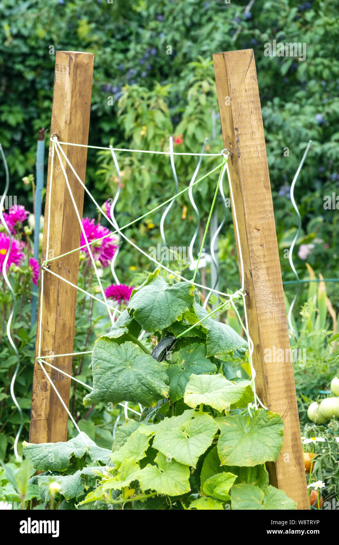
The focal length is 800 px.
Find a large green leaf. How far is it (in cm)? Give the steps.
Pixel: (64, 452)
Edge pixels: (24, 455), (108, 450)
Size in pixels = √((108 − 24)² + (455 − 450)²) = 84 px
Physical size ≈ 16.8 cm
Distance = focal length × physical size / size in pixels = 800 × 16.8 / 84 = 160.0 cm
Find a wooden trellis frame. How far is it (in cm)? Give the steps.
Pixel: (252, 246)
Edge pixels: (92, 56), (298, 507)
Size in pixels = √((298 − 92)² + (507 − 56)²) = 496 px
Physical size ≈ 97.2 cm
Distance = focal length × physical size / size in pixels = 800 × 97.2 / 496 = 156.8 cm
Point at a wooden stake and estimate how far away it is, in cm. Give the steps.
Pixel: (259, 258)
Edge pixels: (233, 52), (298, 507)
Size in pixels = √((298 − 233)² + (507 − 52)²) = 460 px
Physical size ≈ 89.3 cm
Distance = focal length × physical size / size in pixels = 800 × 89.3 / 460 = 155.3 cm
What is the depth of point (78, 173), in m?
1.871
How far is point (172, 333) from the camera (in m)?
1.603
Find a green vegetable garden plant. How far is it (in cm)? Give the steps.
Pixel: (173, 419)
Edge pixels: (134, 509), (206, 310)
Size in pixels = √((206 − 134)² + (509 − 310)²) = 212 px
Physical size ≈ 39.2 cm
Distance = focal length × physical size / size in pixels = 800 × 39.2 / 212 = 147.9 cm
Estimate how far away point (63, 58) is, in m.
1.830
